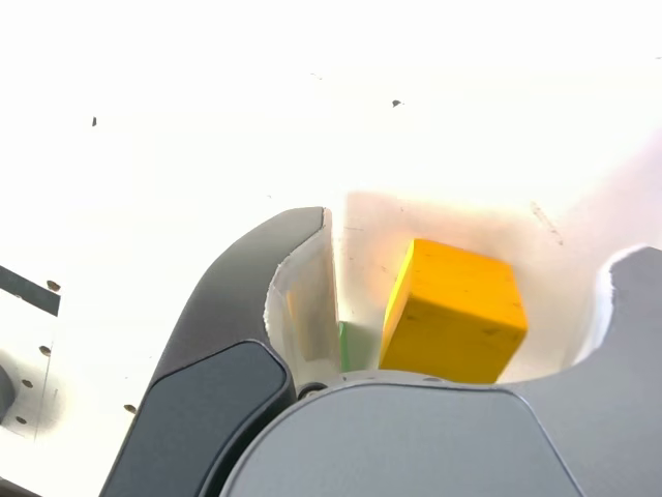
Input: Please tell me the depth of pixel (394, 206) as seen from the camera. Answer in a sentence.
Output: It's 6.3 inches away.
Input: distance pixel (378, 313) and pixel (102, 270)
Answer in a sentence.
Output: That's roughly 5.7 inches.
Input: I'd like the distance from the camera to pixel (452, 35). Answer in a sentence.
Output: The depth is 4.9 inches.
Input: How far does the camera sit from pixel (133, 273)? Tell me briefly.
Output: Maybe 8.2 inches.
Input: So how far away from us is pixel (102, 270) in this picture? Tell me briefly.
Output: Approximately 8.4 inches.
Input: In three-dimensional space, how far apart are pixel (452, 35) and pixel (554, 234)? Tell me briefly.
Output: Around 3.2 inches.
